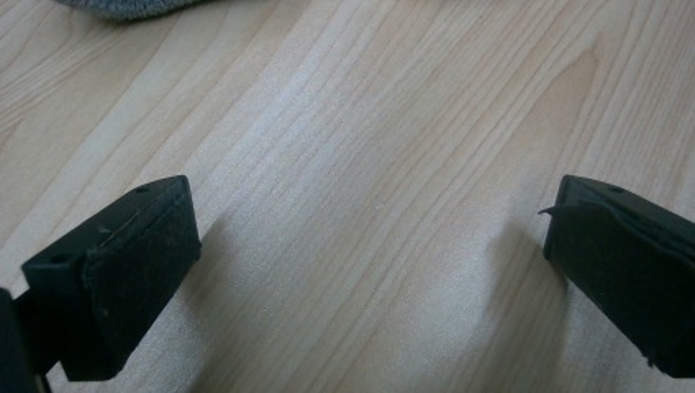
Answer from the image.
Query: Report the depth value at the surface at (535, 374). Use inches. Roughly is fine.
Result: 3 in
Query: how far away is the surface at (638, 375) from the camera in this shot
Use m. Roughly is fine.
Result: 0.08 m
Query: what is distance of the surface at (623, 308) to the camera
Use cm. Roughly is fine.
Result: 7 cm
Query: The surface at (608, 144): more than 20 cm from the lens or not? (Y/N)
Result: N
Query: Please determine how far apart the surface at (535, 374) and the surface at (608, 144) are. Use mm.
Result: 73 mm
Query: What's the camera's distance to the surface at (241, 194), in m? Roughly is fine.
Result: 0.10 m
